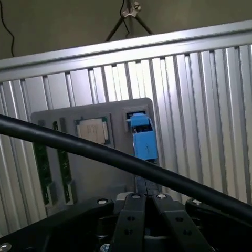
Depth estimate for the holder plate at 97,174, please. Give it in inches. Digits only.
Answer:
14.0
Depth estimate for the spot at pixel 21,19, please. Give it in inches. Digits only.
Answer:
46.6
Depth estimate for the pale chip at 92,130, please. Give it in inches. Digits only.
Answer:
13.1
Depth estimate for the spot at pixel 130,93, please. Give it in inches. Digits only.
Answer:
13.6
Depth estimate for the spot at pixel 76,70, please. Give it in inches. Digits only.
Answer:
13.8
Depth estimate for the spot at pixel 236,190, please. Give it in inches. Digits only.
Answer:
13.9
